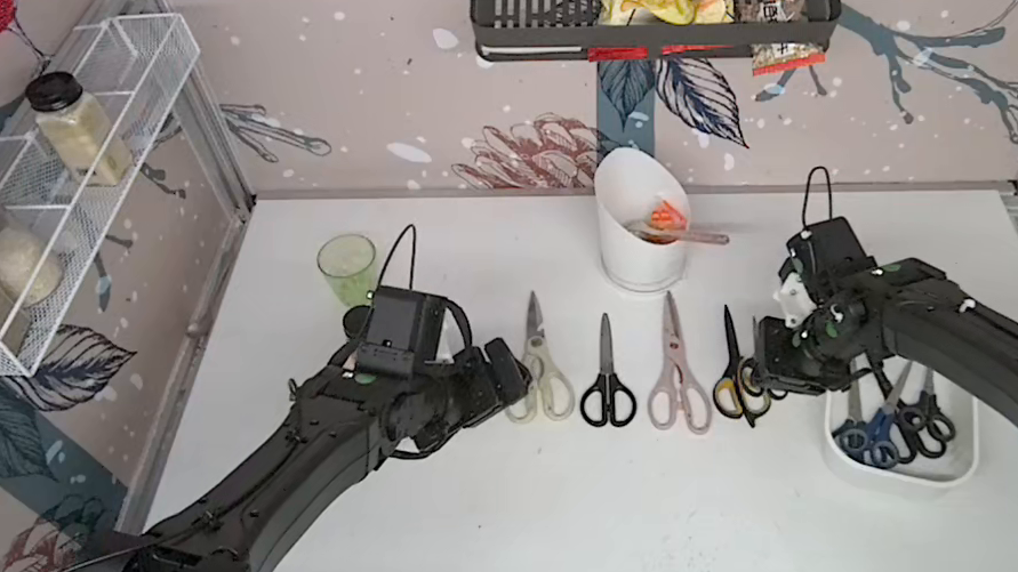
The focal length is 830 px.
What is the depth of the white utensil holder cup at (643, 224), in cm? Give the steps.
Physical span ≈ 19.2 cm
Opposite edges: (643, 151), (643, 296)
Span in pixels = 296 − 151 = 145 px
Distance from the camera = focal length × physical span / span in pixels = 830 × 19.2 / 145 = 109.9 cm
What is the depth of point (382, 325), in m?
0.70
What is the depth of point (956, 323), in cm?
62.8
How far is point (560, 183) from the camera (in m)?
1.27
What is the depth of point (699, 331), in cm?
107.1
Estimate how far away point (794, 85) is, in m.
1.16
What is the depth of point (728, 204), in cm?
125.0
